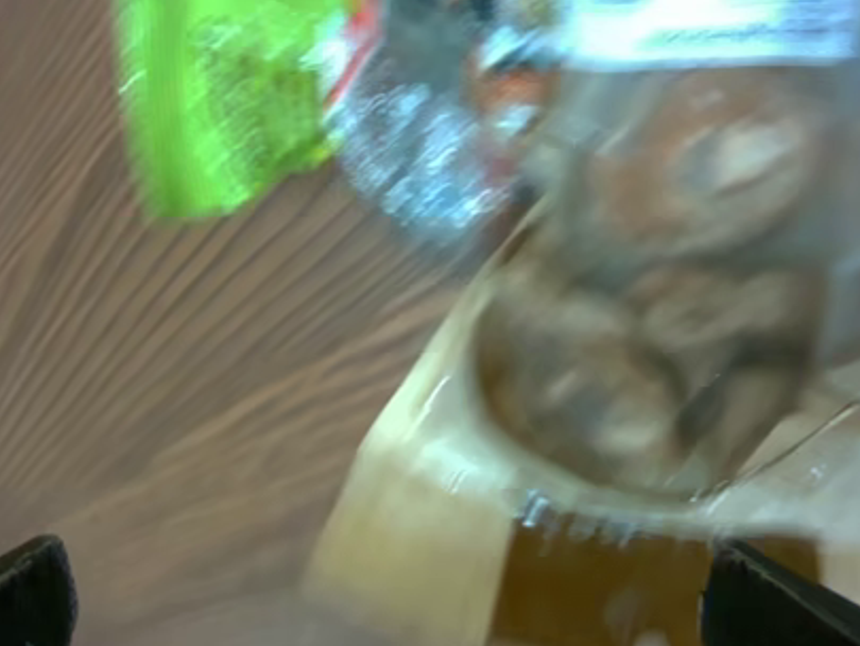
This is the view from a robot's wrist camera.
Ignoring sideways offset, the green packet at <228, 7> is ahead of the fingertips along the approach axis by 132 mm.
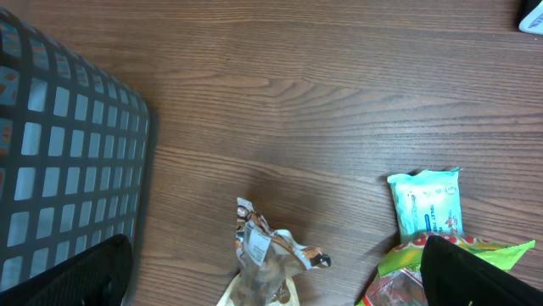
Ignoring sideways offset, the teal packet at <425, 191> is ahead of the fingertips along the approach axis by 201 mm.
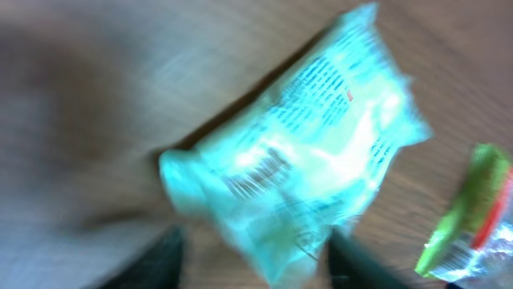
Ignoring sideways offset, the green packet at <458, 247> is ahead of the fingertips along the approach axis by 102 mm.
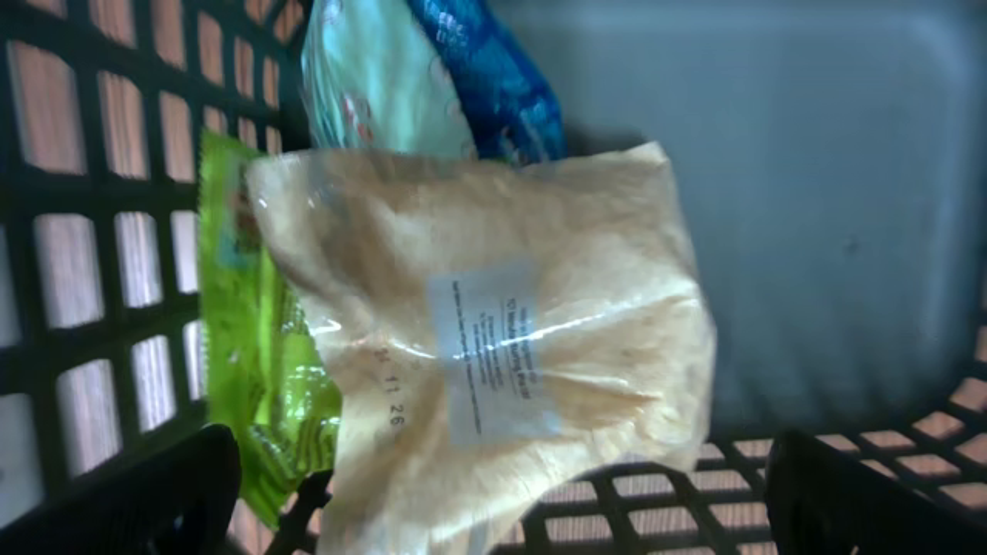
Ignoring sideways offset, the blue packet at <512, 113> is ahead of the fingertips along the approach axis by 157 mm.
